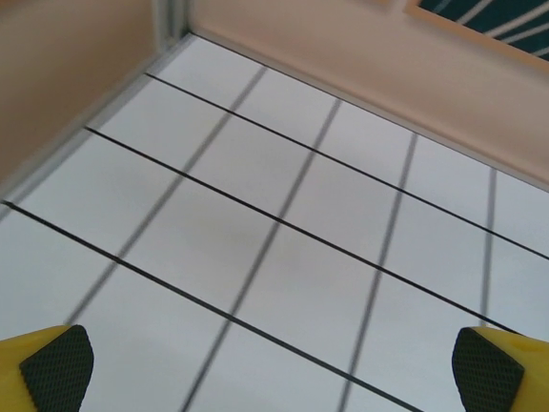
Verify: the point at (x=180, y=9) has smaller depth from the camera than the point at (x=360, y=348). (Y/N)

N

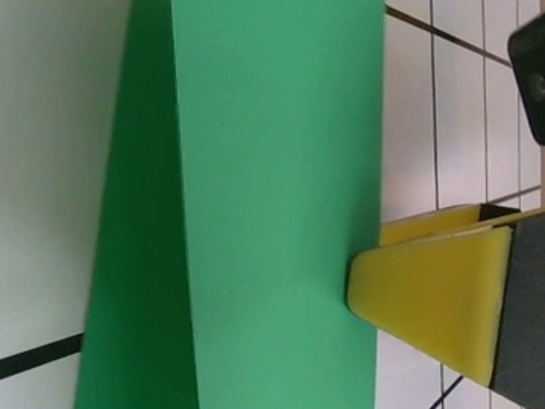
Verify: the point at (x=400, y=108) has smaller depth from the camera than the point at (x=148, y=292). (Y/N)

N

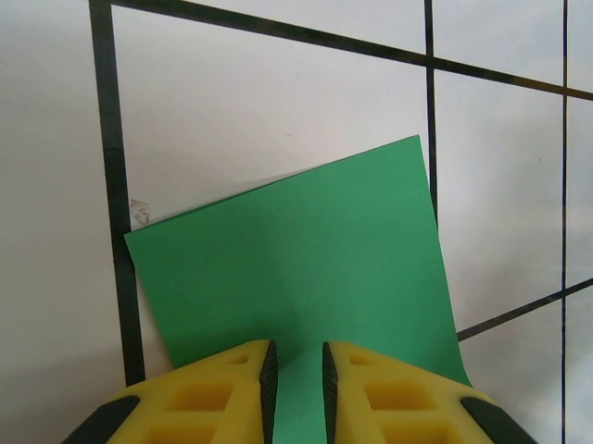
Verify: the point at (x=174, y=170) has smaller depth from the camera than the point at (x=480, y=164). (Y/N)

Y

